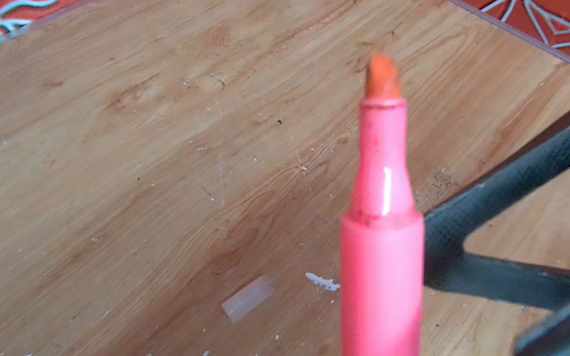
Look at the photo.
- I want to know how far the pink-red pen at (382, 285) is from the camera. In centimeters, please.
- About 7.2 centimeters.
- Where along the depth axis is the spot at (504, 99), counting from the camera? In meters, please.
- Roughly 0.431 meters.
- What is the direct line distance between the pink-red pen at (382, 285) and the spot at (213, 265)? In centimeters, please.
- roughly 28.8 centimeters
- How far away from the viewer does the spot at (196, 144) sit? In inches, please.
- 16.6 inches from the camera.
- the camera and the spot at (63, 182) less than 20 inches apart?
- yes
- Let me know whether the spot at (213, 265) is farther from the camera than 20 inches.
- no
